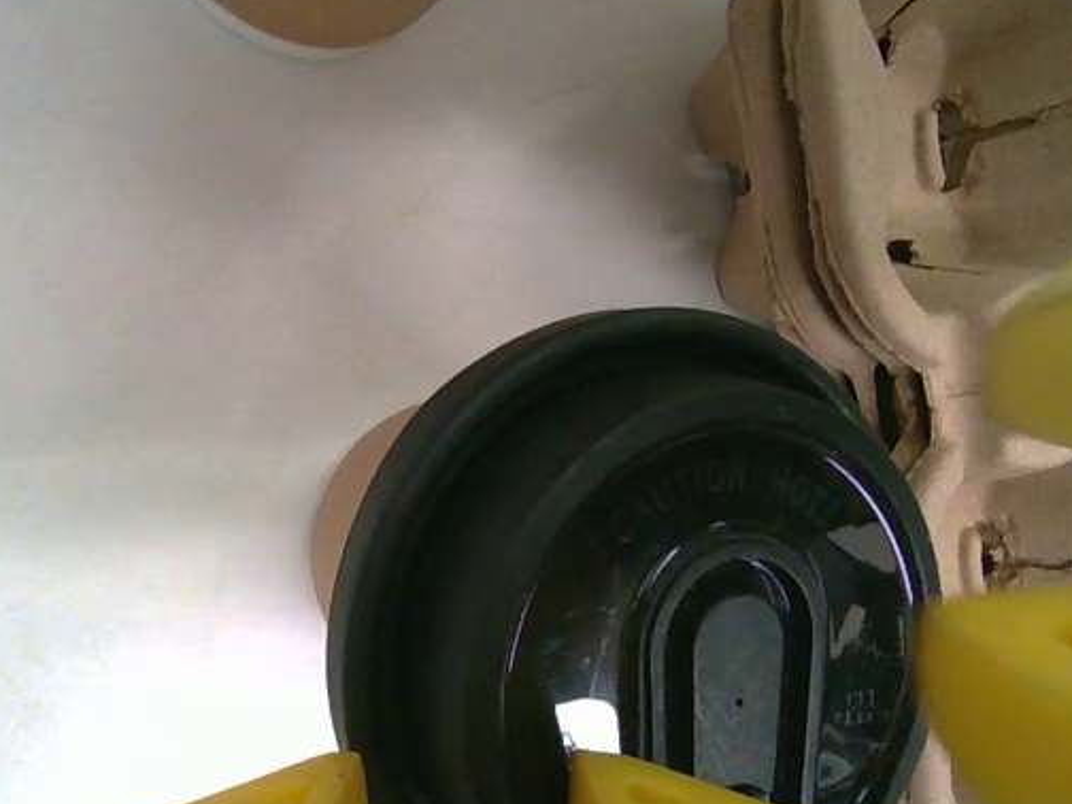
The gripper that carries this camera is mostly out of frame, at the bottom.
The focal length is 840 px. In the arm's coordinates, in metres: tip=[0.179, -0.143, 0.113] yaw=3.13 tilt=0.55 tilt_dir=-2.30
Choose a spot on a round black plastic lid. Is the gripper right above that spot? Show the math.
Round black plastic lid: at (624, 592)
Going straight down, the gripper lands at: (468, 795)
Error right in the image ≈ 0.018 m
Error up in the image ≈ 0.022 m
Image right, in the arm's axes = (cos(yaw), sin(yaw)) = (cos(3.13), sin(3.13)) = (-1.000, 0.012)
Image up, in the arm's axes = (-sin(yaw), cos(yaw)) = (-0.012, -1.000)
Move = error right · image right + error up · image up = 0.018 · (-1.000, 0.012) + 0.022 · (-0.012, -1.000) = (-0.018, -0.022) m
Goal = tip + move = (0.179, -0.143) + (-0.018, -0.022) = (0.161, -0.165) m
Distance to move = √((-0.018)² + (-0.022)²) = 0.028 m
Lined up (within 0.02 m)? 0.028 ≥ 0.02, so no
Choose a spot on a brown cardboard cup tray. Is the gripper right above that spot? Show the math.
Brown cardboard cup tray: at (879, 166)
Going straight down, the gripper lands at: (468, 795)
Error right in the image ≈ 0.092 m
Error up in the image ≈ 0.088 m
Image right, in the arm's axes = (cos(yaw), sin(yaw)) = (cos(3.13), sin(3.13)) = (-1.000, 0.012)
Image up, in the arm's axes = (-sin(yaw), cos(yaw)) = (-0.012, -1.000)
Move = error right · image right + error up · image up = 0.092 · (-1.000, 0.012) + 0.088 · (-0.012, -1.000) = (-0.093, -0.087) m
Goal = tip + move = (0.179, -0.143) + (-0.093, -0.087) = (0.086, -0.230) m
Distance to move = √((-0.093)² + (-0.087)²) = 0.127 m
Lined up (within 0.02 m)? 0.127 ≥ 0.02, so no
